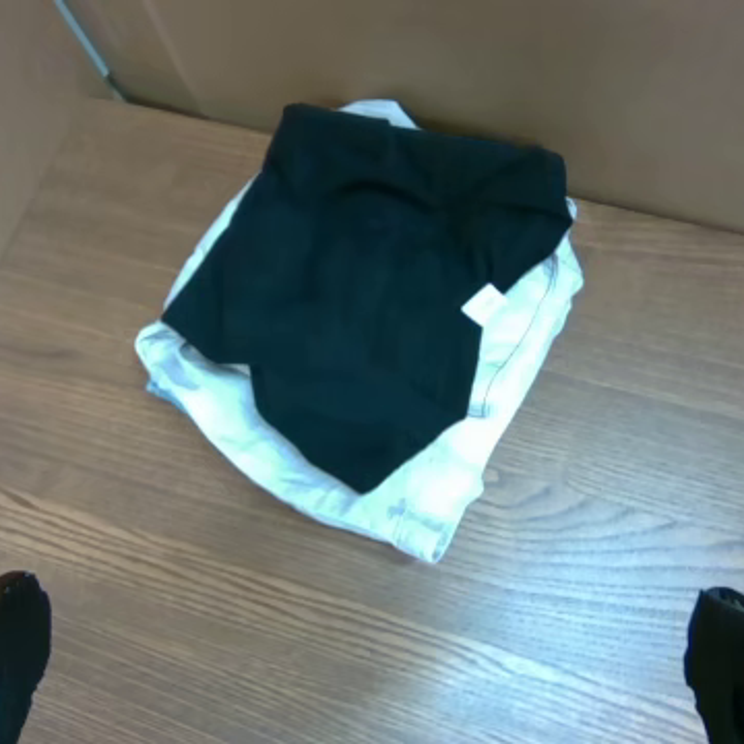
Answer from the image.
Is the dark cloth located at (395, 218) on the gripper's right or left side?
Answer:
Right.
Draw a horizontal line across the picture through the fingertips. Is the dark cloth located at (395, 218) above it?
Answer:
Yes.
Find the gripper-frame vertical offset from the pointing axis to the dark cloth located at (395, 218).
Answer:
3.9 cm down.
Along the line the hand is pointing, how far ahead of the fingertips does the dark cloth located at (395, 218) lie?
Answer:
40.9 cm.
